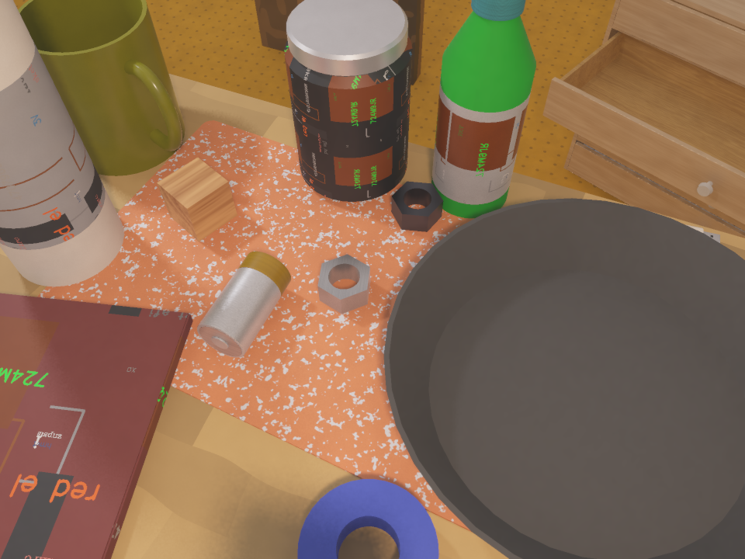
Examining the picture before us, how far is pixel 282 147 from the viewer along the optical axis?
0.522 m

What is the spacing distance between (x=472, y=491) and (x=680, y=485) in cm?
11.4

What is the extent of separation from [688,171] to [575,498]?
1.104 meters

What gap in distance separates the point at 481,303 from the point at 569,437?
101 mm

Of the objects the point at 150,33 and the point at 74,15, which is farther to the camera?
the point at 74,15

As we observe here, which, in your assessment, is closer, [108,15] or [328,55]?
[328,55]

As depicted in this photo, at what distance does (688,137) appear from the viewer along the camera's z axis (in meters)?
1.402

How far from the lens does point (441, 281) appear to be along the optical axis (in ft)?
1.339

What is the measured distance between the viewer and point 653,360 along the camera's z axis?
1.312ft

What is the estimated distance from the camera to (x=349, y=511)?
335 millimetres

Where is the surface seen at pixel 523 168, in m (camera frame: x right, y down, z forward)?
(0.425, -0.311, 1.837)

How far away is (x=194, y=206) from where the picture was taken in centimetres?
44.0

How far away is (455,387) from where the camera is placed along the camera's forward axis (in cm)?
39.0

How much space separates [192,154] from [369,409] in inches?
10.29

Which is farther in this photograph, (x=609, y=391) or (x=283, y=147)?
(x=283, y=147)

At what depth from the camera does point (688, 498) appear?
350 mm

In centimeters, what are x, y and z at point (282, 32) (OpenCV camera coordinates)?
(-29.0, -79.7, 211.0)
